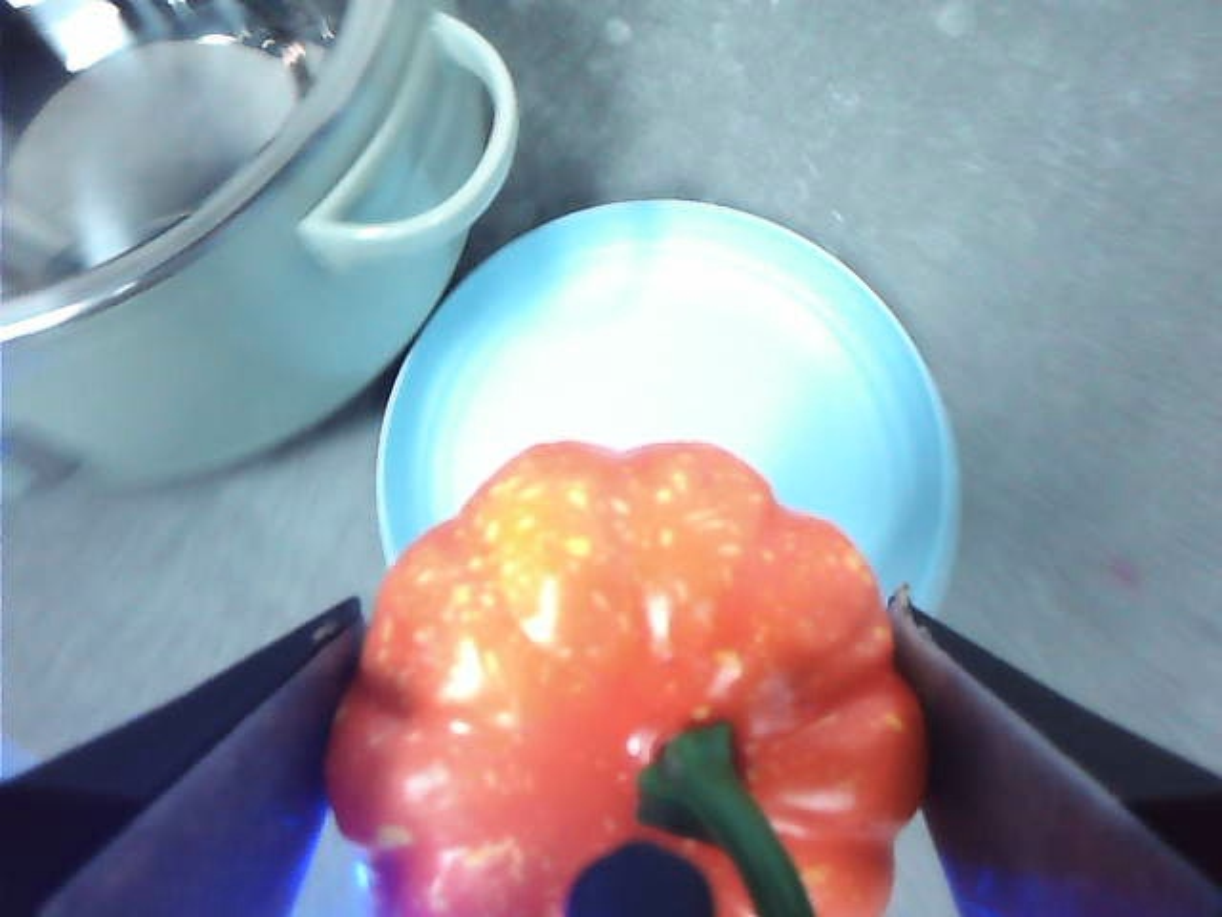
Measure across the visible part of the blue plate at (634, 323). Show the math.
Actual size ≈ 19.5 cm
Opposite edges: (401, 369), (945, 417)
Apparent size = √((945 - 401)² + (417 - 369)²) = 546 px
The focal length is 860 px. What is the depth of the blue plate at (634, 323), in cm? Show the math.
Distance from the camera = focal length × actual size / apparent size = 860 × 19.5 / 546 = 30.7 cm
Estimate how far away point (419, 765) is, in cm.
9.3
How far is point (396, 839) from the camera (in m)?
0.092
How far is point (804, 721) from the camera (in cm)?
10.1
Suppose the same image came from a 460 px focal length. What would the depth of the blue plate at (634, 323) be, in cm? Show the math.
Distance from the camera = focal length × actual size / apparent size = 460 × 19.5 / 546 = 16.4 cm
